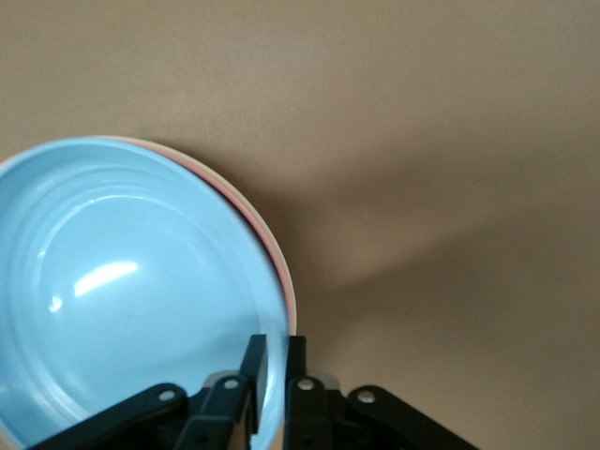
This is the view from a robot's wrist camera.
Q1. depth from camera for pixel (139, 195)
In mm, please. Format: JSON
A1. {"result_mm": 168}

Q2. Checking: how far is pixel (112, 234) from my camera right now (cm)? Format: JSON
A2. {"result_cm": 16.9}

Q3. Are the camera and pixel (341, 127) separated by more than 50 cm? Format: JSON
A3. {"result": false}

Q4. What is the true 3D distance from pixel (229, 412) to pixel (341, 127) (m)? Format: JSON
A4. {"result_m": 0.154}

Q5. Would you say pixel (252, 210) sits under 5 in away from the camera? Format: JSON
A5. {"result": false}

